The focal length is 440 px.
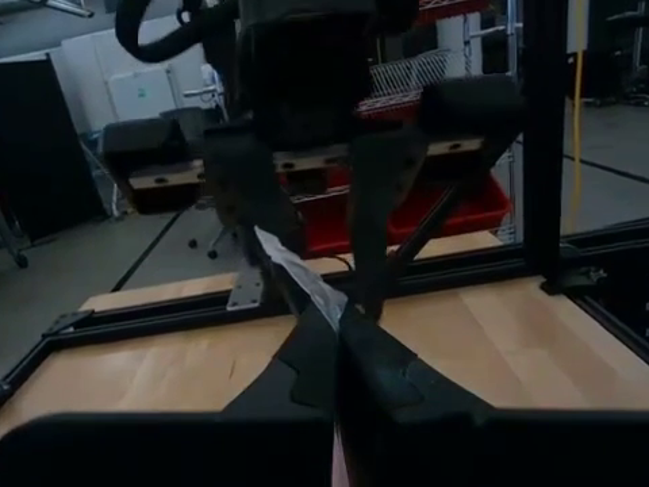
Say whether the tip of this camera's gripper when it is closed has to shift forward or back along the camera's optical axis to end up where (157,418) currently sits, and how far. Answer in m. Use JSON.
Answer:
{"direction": "back", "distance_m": 0.076}

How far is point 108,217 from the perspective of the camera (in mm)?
4566

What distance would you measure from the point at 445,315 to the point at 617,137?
15.512ft

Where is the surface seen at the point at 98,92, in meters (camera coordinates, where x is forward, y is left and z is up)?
(4.310, 2.322, 1.546)

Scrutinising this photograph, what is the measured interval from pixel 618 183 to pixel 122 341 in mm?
3573

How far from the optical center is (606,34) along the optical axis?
535.9 cm

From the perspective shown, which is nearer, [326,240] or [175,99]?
[326,240]

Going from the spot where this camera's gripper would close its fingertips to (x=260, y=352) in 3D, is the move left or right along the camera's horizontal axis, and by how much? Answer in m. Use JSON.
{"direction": "left", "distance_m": 0.084}

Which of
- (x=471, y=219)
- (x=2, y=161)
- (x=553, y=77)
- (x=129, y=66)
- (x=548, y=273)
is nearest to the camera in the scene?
(x=553, y=77)

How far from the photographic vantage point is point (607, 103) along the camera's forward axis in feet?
18.267

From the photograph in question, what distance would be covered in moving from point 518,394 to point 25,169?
180.40 inches

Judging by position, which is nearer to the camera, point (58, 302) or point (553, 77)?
point (553, 77)

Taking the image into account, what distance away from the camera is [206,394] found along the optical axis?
48.7 cm

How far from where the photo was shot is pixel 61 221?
4143mm

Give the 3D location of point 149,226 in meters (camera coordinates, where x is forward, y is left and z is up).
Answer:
(3.997, 1.647, 0.159)

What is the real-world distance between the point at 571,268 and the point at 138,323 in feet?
2.033

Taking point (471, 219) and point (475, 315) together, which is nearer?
point (475, 315)

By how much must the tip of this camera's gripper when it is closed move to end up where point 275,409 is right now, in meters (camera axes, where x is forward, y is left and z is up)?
(-0.053, 0.008, -0.002)

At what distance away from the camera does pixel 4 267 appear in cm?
357.2

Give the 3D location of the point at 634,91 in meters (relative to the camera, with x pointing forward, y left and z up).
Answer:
(5.312, -3.575, 1.760)

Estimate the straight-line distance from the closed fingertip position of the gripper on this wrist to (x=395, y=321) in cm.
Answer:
47.8

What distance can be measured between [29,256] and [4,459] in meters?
4.575

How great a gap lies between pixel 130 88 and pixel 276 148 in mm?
4803

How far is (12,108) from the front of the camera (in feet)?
12.265

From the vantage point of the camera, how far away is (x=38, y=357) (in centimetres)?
60.1

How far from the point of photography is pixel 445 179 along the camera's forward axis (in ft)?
0.786

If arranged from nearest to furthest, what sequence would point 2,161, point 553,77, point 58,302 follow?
point 553,77, point 58,302, point 2,161
